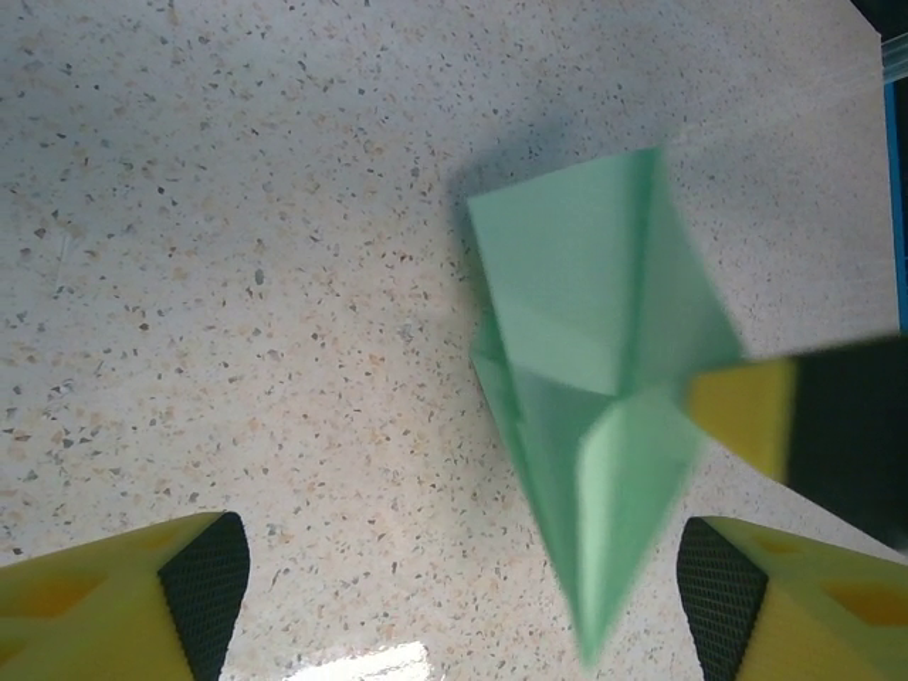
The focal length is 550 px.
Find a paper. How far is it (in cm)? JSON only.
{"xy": [588, 450], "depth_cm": 19.6}
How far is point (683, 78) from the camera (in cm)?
38.2
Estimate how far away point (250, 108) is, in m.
0.201
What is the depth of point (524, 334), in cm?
22.4
